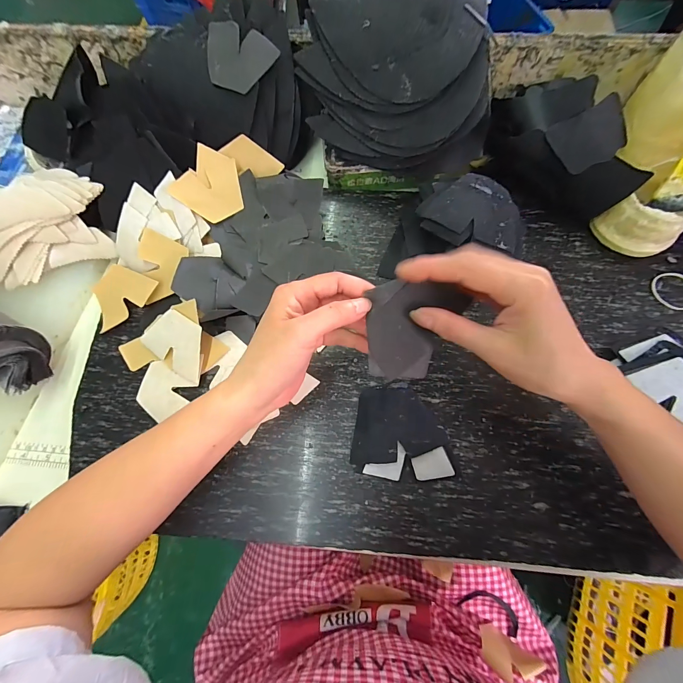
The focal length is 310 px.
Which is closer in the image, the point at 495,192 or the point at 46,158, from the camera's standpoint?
the point at 495,192

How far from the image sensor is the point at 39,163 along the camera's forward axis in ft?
1.39

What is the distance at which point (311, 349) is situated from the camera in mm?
206

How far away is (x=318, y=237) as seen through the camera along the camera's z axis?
0.37 meters

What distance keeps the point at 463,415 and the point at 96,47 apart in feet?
2.01

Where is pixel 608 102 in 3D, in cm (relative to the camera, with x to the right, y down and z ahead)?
(27.1, -24.2, 31.5)

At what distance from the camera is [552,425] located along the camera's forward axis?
30.6cm

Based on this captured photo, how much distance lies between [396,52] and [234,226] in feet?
0.81

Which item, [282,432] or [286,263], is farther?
[286,263]

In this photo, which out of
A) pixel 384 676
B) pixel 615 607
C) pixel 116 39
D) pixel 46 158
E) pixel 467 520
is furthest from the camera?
pixel 615 607

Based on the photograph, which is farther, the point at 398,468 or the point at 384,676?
the point at 398,468

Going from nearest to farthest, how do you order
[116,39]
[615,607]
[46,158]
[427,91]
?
[427,91], [116,39], [46,158], [615,607]

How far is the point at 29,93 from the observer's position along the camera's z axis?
1.445 ft

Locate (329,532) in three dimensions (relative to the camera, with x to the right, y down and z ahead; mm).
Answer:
(-11, 176, 284)

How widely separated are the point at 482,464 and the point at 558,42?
463 millimetres

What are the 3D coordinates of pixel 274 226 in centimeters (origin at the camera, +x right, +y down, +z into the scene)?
(-7.9, -13.5, 36.4)

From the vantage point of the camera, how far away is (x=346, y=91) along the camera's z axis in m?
0.34

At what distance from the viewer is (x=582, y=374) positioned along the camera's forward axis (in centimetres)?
18.9

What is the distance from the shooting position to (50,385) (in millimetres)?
352

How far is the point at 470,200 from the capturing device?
0.31 meters

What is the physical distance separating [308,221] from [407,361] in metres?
0.23

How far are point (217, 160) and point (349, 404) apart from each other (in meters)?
0.31

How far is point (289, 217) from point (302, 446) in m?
0.26
